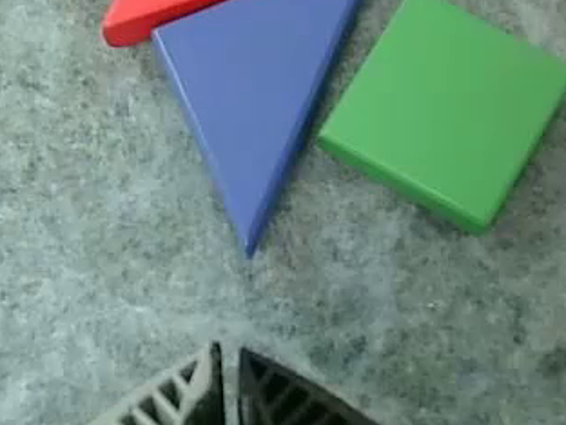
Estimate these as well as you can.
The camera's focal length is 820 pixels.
### If the green square and the blue triangle were packed in a box in reverse order from how the photo shows them, which side would the blue triangle be on, right or left?
right

### Name the side of the blue triangle where the green square is, right or left.
right

